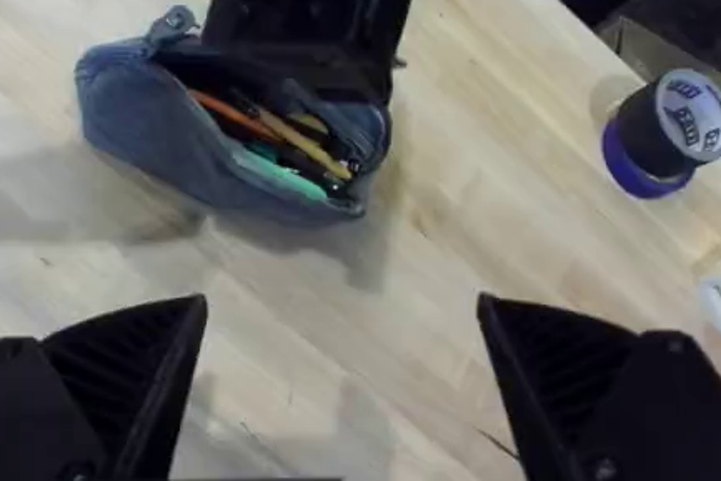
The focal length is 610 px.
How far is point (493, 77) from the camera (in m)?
0.591
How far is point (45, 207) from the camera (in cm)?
44.0
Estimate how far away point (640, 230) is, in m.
0.609
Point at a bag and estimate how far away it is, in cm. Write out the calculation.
Position in the image: (247, 120)
Opposite edges: (142, 38), (381, 161)
Size in pixels = √((381 − 142)² + (161 − 38)²) = 269 px
Real size ≈ 19.6 cm
Distance = focal length × real size / size in pixels = 610 × 19.6 / 269 = 44.4 cm
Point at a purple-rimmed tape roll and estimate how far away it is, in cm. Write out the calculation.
Position in the image: (668, 132)
Opposite edges: (635, 93), (693, 169)
Size in pixels = √((693 − 635)² + (169 − 93)²) = 96 px
Real size ≈ 8.8 cm
Distance = focal length × real size / size in pixels = 610 × 8.8 / 96 = 55.9 cm
